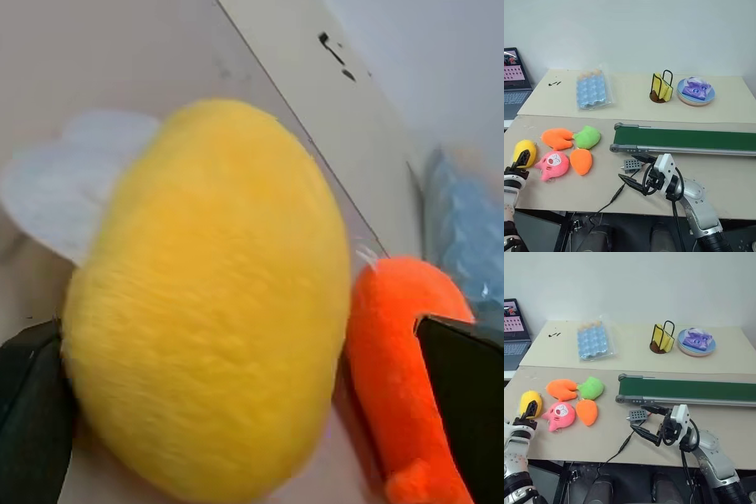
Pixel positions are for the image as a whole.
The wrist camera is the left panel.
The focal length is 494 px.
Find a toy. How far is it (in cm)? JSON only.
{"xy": [205, 300], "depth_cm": 8.2}
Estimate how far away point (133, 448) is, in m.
0.084
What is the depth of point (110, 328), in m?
0.079
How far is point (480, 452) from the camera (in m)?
0.080
